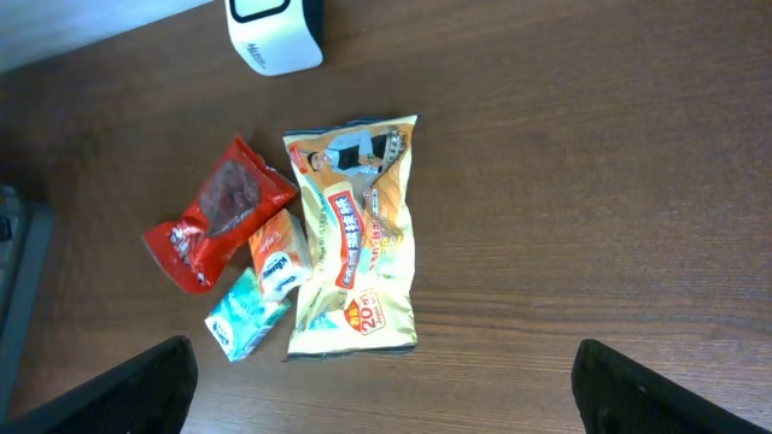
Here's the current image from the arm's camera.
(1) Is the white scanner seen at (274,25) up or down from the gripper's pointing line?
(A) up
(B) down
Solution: A
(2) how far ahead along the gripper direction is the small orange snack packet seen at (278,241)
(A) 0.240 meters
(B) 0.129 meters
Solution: A
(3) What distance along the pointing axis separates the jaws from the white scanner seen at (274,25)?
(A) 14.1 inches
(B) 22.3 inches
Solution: A
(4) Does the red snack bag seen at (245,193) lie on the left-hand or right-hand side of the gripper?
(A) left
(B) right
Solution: A
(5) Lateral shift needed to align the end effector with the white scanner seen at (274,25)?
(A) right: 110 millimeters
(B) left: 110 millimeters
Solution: B
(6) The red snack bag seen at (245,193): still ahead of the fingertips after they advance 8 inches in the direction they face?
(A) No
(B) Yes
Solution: B
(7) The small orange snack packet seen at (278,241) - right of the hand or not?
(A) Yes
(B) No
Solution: B
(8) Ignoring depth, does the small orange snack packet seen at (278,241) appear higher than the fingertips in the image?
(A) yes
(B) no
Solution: A
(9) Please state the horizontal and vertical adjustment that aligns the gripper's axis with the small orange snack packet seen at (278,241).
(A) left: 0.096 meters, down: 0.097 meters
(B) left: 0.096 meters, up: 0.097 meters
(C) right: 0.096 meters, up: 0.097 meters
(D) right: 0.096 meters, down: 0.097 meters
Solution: A
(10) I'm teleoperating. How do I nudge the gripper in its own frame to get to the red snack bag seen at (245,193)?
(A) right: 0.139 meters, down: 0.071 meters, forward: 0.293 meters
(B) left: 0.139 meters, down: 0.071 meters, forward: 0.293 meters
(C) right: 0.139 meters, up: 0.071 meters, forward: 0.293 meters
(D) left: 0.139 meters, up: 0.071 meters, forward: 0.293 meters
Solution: B
